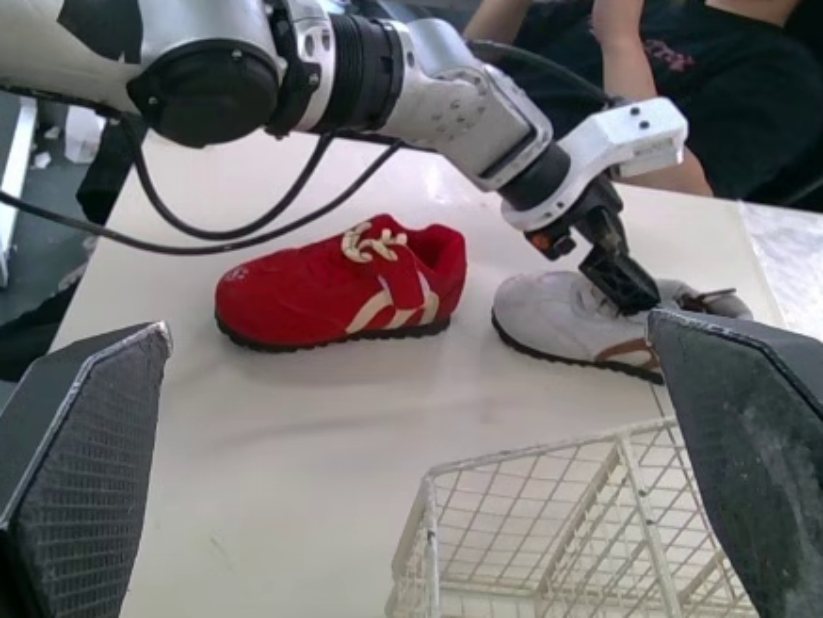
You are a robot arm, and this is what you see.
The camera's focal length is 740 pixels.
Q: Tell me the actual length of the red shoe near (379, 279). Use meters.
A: 0.156
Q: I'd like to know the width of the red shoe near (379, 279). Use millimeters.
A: 68
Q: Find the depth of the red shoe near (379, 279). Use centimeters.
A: 44.9
